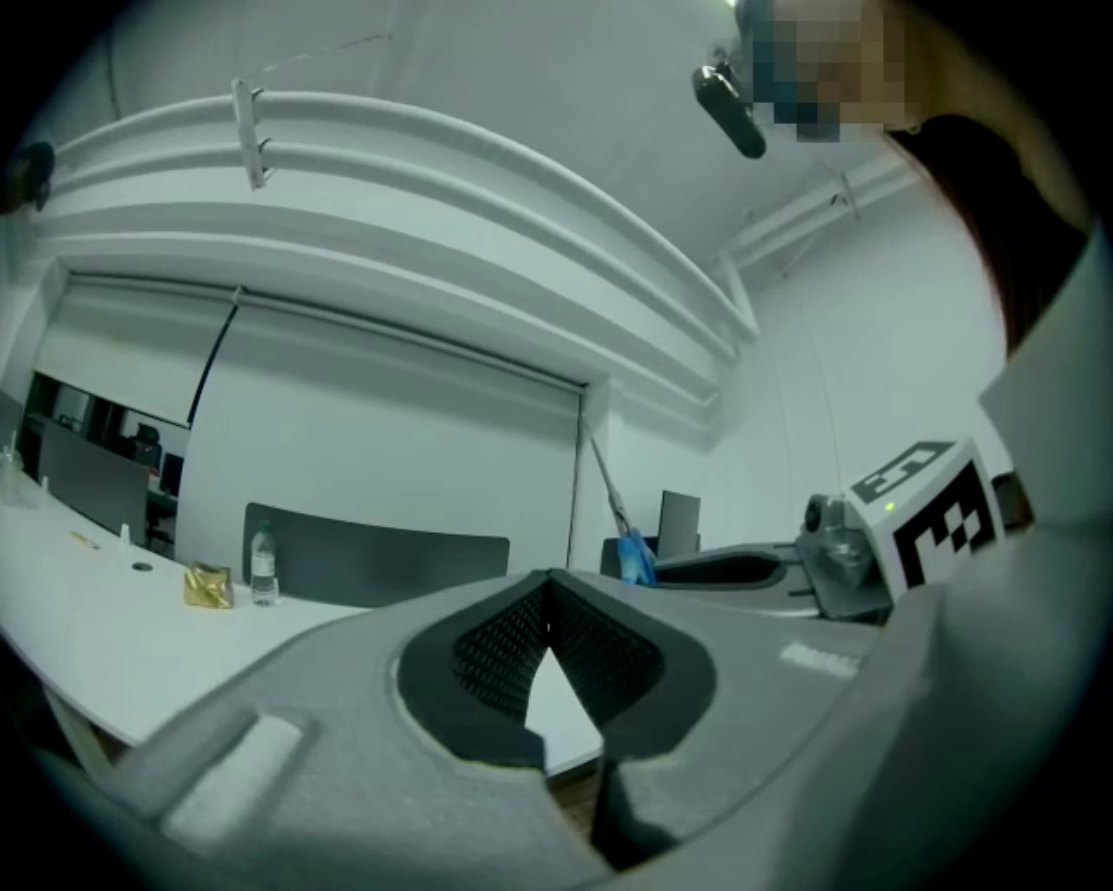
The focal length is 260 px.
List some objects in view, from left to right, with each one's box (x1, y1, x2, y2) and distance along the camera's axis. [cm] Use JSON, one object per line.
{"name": "dark gray desk divider", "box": [242, 503, 510, 607], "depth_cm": 57.8}
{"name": "dark gray desk divider", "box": [600, 534, 701, 579], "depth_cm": 106.5}
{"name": "dark gray desk divider", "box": [656, 491, 701, 560], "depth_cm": 110.4}

